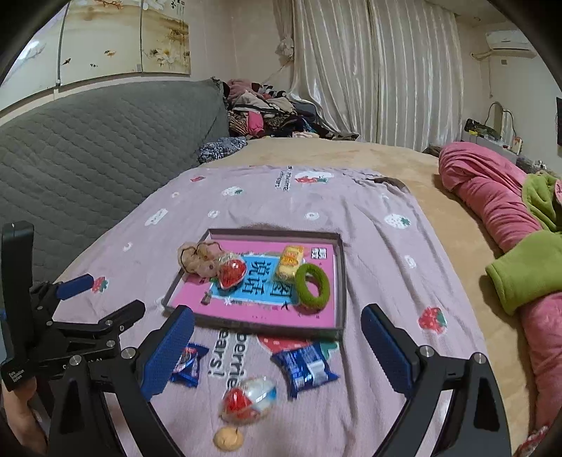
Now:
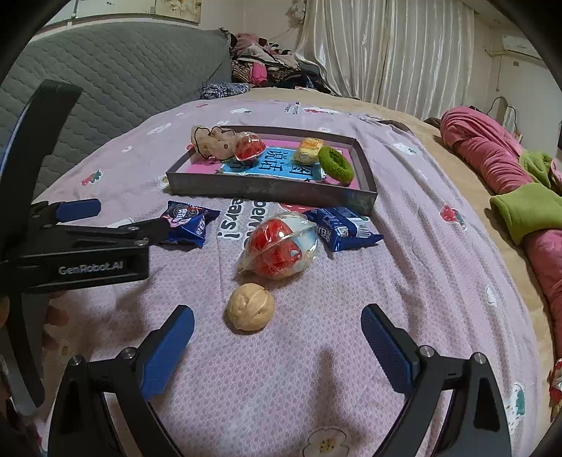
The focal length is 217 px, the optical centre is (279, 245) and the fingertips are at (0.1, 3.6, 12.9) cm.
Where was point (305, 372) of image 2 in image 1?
out of view
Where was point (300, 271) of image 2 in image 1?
[262, 417]
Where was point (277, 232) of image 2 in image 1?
[240, 402]
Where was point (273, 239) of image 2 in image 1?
[238, 408]
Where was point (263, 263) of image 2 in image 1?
[233, 418]
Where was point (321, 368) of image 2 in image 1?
out of view
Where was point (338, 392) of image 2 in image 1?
out of view
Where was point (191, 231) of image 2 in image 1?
[187, 375]
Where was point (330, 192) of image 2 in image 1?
[300, 330]
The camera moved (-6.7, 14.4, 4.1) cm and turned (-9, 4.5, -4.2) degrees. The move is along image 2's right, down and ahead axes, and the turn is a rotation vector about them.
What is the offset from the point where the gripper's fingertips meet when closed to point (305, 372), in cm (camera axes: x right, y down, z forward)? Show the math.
Match in image 1: out of view, so can't triangulate
Depth by eye ~ 12.7 cm
Right of the camera ~ 1.8 cm
Down from the camera ~ 8.5 cm
Offset = (right, down, depth) - fingertips = (1.8, 8.5, 12.7) - (0.1, 3.6, 12.9) = (1.7, 4.9, -0.2) cm
Would the fingertips close on that exact spot? no
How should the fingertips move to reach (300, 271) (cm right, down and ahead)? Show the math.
Match in image 1: (262, 417)
Lens distortion: too large to triangulate
Depth by eye ~ 17.7 cm
Right of the camera = (x - centre x) * depth / focal length = (300 - 279) * 17.7 / 217 = 1.7 cm
Down from the camera = (y - centre y) * depth / focal length = (271 - 245) * 17.7 / 217 = 2.1 cm
Offset = (right, down, depth) - fingertips = (1.7, 2.1, 17.7) - (0.1, 3.6, 12.9) = (1.6, -1.5, 4.8) cm
Would the fingertips close on that exact spot? no
